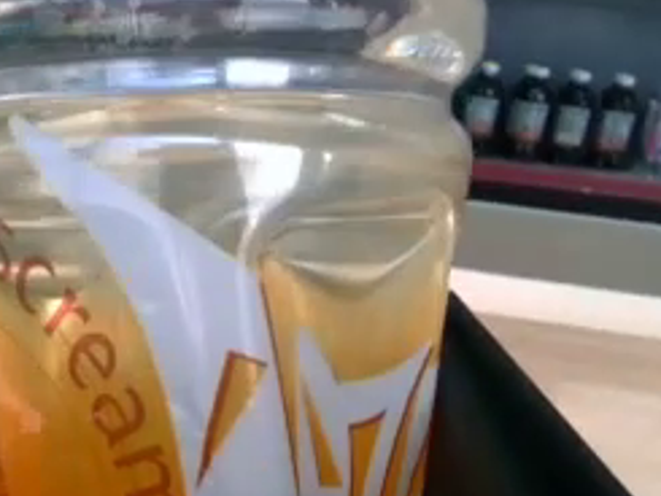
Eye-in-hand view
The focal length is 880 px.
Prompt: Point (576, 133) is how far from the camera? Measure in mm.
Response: 1834 mm

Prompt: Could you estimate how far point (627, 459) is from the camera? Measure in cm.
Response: 52.7 cm

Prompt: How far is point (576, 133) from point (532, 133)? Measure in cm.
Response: 7.6 cm

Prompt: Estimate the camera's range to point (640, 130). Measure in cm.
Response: 183.7 cm

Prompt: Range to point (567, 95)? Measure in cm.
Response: 184.0 cm

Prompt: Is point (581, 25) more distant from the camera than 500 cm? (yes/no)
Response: No

